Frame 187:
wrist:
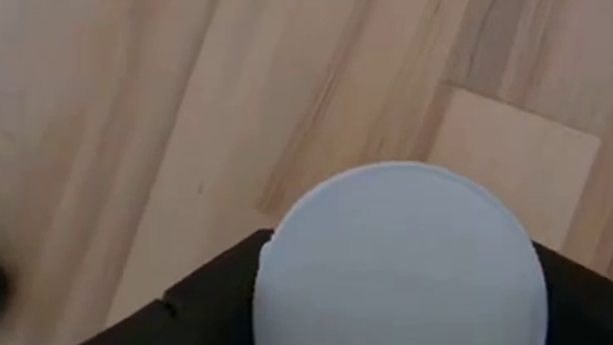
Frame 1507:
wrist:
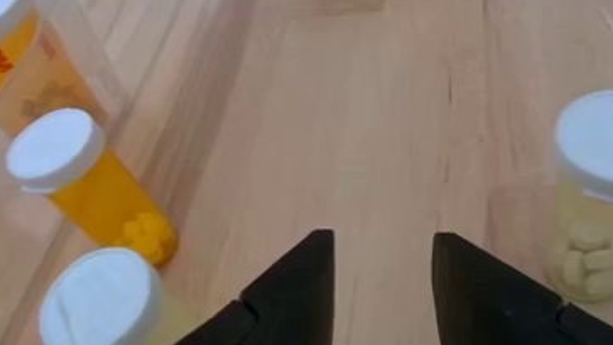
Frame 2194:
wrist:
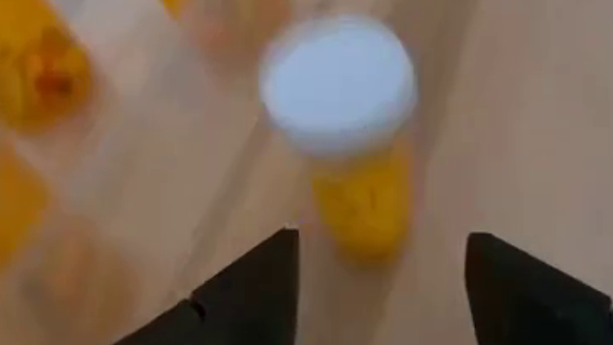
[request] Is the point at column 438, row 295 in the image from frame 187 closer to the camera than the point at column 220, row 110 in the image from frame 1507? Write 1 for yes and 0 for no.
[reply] 1
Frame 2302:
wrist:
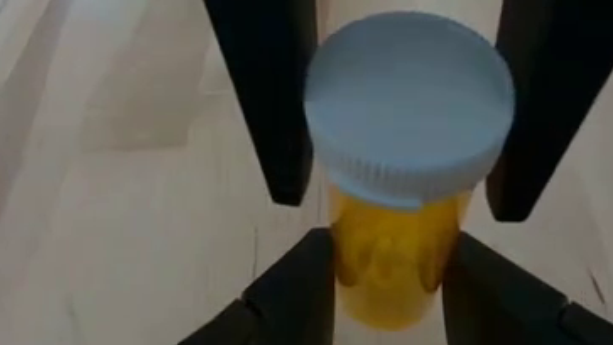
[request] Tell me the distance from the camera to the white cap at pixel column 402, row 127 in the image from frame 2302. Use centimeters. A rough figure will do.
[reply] approx. 6 cm
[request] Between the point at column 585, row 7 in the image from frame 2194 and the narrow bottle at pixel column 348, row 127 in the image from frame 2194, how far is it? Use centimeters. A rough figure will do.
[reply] approx. 12 cm
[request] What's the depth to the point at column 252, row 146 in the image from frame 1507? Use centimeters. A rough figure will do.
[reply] approx. 23 cm
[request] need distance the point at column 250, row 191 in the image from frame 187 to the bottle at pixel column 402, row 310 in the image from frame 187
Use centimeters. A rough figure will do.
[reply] approx. 8 cm
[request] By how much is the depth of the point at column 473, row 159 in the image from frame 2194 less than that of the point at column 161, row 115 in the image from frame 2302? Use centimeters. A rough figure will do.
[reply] 8 cm
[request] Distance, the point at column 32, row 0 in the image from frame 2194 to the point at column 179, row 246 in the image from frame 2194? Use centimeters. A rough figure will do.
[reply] approx. 9 cm
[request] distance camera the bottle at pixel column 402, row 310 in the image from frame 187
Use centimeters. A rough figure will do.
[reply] approx. 8 cm
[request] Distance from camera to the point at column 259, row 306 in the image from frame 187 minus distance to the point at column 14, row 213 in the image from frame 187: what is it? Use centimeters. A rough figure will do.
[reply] approx. -8 cm
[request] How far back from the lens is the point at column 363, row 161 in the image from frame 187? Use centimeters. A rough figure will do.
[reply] approx. 15 cm
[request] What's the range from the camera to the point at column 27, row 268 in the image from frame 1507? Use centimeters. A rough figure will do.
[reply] approx. 22 cm
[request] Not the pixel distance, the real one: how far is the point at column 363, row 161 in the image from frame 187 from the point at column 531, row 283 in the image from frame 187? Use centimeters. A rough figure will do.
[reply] approx. 8 cm
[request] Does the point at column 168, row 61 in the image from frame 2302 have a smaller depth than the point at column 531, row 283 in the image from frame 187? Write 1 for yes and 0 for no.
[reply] 0
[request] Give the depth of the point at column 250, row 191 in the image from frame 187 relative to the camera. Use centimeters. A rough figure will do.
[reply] approx. 16 cm
